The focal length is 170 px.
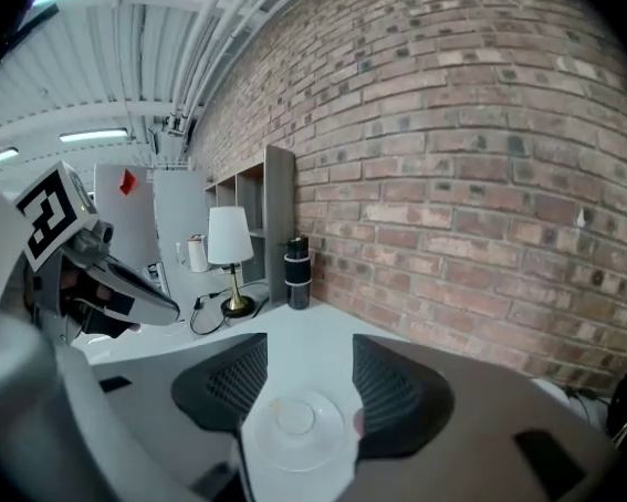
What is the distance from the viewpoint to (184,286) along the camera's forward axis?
71.8 cm

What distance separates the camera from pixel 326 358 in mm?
368

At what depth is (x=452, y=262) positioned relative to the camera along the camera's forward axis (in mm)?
322

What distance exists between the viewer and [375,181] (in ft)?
1.39

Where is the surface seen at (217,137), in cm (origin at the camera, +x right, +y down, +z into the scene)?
(-88.5, -106.1, 125.8)

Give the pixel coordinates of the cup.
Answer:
(294,417)

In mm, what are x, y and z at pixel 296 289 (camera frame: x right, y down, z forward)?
(-56, 129, 553)

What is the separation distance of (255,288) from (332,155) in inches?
25.39

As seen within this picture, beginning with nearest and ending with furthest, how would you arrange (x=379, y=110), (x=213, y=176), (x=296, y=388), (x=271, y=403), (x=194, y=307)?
(x=271, y=403) → (x=296, y=388) → (x=379, y=110) → (x=194, y=307) → (x=213, y=176)

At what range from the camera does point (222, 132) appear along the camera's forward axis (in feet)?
3.77

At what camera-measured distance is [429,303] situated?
368 mm

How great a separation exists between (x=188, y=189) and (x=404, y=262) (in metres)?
1.72

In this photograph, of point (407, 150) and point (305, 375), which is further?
point (407, 150)

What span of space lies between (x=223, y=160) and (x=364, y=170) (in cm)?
124.5

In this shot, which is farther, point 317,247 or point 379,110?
point 317,247

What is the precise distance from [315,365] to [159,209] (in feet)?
5.43

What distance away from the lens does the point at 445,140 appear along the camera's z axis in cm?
28.3

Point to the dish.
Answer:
(323, 448)

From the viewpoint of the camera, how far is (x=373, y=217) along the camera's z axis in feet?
1.47
